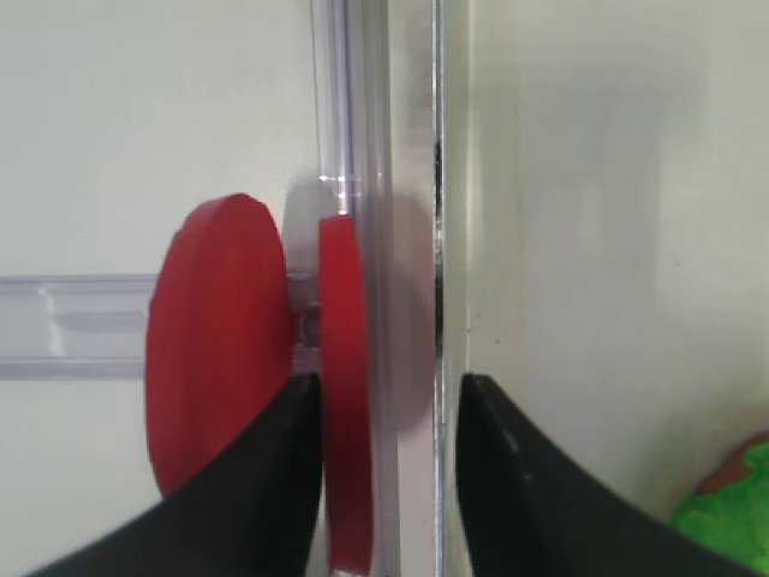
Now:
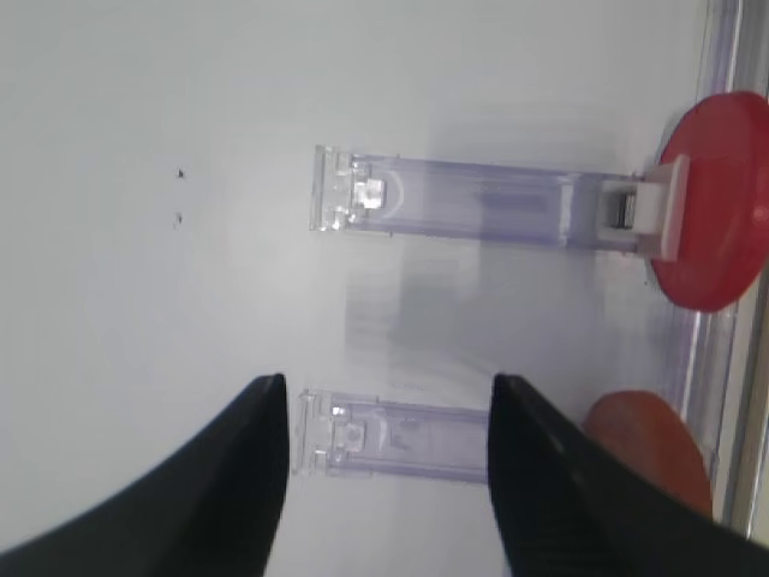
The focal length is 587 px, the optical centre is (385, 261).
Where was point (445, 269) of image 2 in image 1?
[39, 417]
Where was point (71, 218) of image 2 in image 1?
out of view
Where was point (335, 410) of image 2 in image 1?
out of view
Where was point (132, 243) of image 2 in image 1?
out of view
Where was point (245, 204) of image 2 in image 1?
out of view
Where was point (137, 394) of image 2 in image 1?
out of view
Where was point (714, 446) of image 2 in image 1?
out of view
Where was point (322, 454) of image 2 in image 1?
out of view
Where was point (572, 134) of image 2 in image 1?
[164, 227]
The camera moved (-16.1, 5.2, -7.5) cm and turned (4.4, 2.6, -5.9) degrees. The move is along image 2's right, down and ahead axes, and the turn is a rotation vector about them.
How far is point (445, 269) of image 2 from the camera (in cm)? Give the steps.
Match in image 1: (39, 417)
Lens distortion: small
With the camera's turn undone = (39, 417) rotated by (-4.4, -2.6, 5.9) degrees = (-24, 432)
Shift in x = -24 − 445 = -469 px
Pixels from centre = -24 − 385 = -409 px
Depth = (focal length × move right − pixels from centre × move ahead) / shift = (587 × (-16.1) − (-409) × (-7.5)) / (-469) = (-9450.7 − 3067.5) / (-469) = -12518.2 / (-469) = 26.7 cm
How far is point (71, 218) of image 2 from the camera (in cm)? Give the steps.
Match in image 1: out of view, so can't triangulate
Depth ≈ 27.4 cm
